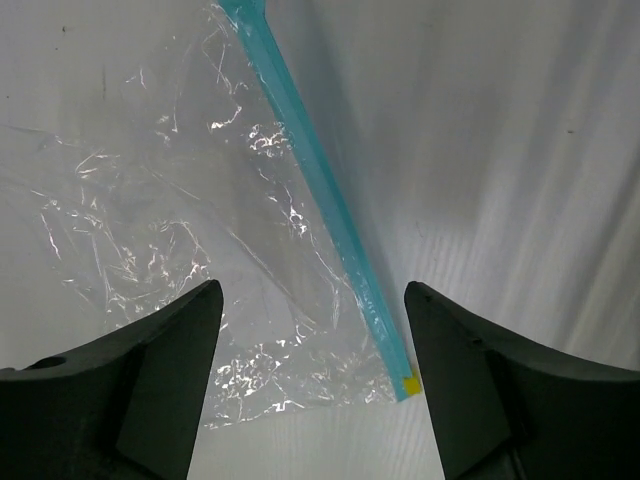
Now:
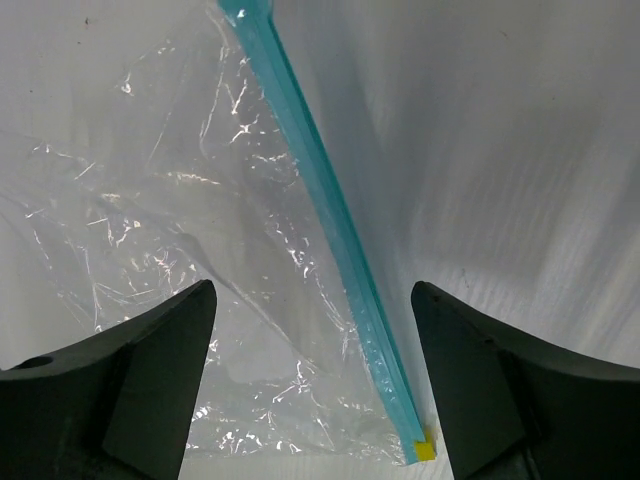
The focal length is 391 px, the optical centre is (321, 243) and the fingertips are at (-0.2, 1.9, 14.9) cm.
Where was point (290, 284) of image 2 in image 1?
[288, 245]
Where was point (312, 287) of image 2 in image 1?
[308, 247]
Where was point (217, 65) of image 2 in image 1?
[217, 55]
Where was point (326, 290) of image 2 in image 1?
[320, 249]
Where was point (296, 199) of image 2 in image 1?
[290, 169]
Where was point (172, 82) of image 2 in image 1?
[176, 72]
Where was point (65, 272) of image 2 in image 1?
[75, 258]
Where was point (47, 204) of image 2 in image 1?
[59, 192]
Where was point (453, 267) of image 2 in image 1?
[412, 219]
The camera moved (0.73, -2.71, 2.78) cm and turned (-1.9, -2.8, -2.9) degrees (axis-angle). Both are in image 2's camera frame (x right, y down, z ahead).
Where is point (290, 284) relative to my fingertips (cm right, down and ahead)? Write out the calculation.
Same point in image 1: (288, 245)
Lens distortion: small
Corrected for the turn = (288, 245) rotated by (1.9, 2.8, 2.9) degrees = (307, 231)
Parallax in y = 231 − 284 = -53 px
Pixels from centre = 231 − 243 = -12 px
Depth = (focal length × move down − pixels from centre × move ahead) ÷ parallax = (391 × (-2.71) − (-12) × 2.78) ÷ (-53) = (-1059.61 − (-33.36)) ÷ (-53) = -1026.25 ÷ (-53) = 19.4 cm
Right of the camera = (x − centre x) × depth ÷ focal length = (290 − 321) × 19.4 ÷ 391 = -1.5 cm
Down from the camera = (y − centre y) × depth ÷ focal length = (284 − 243) × 19.4 ÷ 391 = 2.0 cm
Offset = (right, down, depth) − fingertips = (-1.5, 2.0, 19.4) − (-0.2, 1.9, 14.9) = (-1.3, 0.1, 4.5) cm
Would the fingertips close on that exact spot? no
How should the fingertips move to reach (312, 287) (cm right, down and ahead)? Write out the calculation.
Same point in image 1: (308, 247)
Lens distortion: small
Corrected for the turn = (308, 247) rotated by (1.9, 2.8, 2.9) degrees = (327, 234)
Parallax in y = 234 − 287 = -53 px
Pixels from centre = 234 − 243 = -9 px
Depth = (focal length × move down − pixels from centre × move ahead) ÷ parallax = (391 × (-2.71) − (-9) × 2.78) ÷ (-53) = (-1059.61 − (-25.02)) ÷ (-53) = -1034.59 ÷ (-53) = 19.5 cm
Right of the camera = (x − centre x) × depth ÷ focal length = (312 − 321) × 19.5 ÷ 391 = -0.4 cm
Down from the camera = (y − centre y) × depth ÷ focal length = (287 − 243) × 19.5 ÷ 391 = 2.2 cm
Offset = (right, down, depth) − fingertips = (-0.4, 2.2, 19.5) − (-0.2, 1.9, 14.9) = (-0.2, 0.3, 4.6) cm
Would the fingertips close on that exact spot? no
